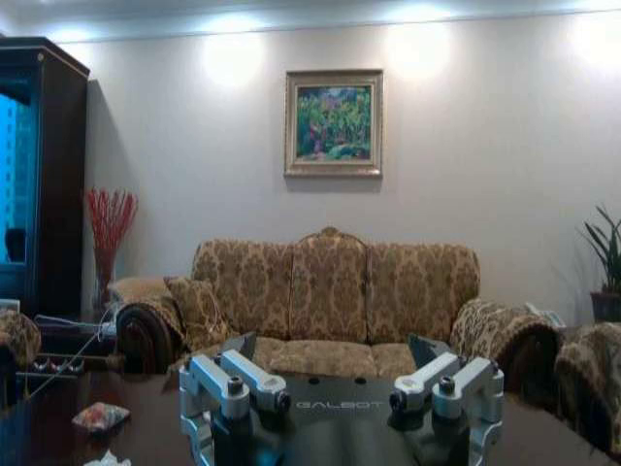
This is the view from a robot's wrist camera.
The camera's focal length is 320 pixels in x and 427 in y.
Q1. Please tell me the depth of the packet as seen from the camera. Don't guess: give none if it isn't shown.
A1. 80 cm.

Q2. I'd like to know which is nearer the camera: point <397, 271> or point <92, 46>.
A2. Point <397, 271>.

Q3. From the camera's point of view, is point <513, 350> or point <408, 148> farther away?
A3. Point <408, 148>.

